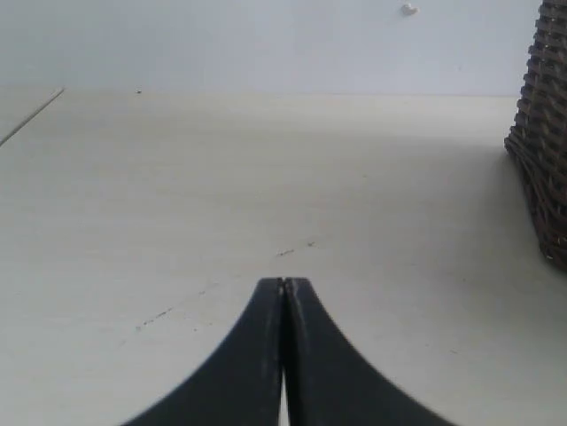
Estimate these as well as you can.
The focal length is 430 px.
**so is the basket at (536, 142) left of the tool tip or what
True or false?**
false

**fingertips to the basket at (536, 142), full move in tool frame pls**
263 mm to the right / 39 mm down / 346 mm forward

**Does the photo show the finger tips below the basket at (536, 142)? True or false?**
true

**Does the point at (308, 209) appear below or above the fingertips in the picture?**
above

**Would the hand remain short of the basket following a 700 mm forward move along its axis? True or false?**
false

